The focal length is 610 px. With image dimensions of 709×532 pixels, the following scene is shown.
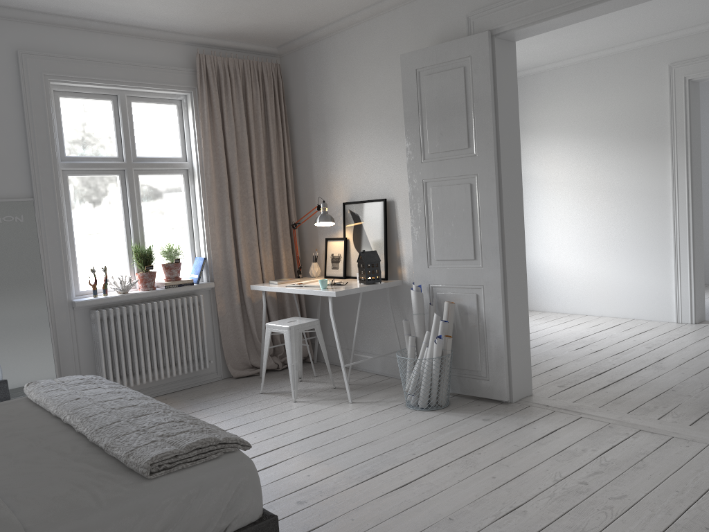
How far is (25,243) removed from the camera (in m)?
4.12

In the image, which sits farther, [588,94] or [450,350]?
[588,94]

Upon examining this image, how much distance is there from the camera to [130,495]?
1770mm

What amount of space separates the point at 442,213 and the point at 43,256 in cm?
274

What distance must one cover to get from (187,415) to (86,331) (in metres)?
2.46

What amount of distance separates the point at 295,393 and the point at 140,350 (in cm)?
122

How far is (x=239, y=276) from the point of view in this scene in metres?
5.14

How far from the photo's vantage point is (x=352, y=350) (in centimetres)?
460

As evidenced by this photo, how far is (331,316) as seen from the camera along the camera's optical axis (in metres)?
4.28

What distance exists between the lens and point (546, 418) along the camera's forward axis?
366 centimetres

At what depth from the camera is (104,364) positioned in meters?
4.46

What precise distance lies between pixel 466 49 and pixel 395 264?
1.62 meters

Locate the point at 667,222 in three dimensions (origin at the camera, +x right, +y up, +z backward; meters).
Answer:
(3.09, 0.41, -6.05)

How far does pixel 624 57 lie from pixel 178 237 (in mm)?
4710

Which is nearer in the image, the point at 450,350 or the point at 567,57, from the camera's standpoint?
the point at 450,350

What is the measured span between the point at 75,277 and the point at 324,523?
9.32 ft

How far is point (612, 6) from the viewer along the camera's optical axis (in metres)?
3.35

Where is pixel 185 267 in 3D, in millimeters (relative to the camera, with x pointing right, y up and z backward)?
(-1386, -26, -5047)

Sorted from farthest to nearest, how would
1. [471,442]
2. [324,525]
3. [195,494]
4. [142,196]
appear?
[142,196] → [471,442] → [324,525] → [195,494]

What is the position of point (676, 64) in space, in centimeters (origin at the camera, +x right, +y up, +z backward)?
(305, 190, -583)

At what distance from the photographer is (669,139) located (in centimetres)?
595

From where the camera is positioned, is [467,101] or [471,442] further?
[467,101]

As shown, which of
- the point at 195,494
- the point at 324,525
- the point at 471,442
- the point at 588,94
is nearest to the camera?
the point at 195,494
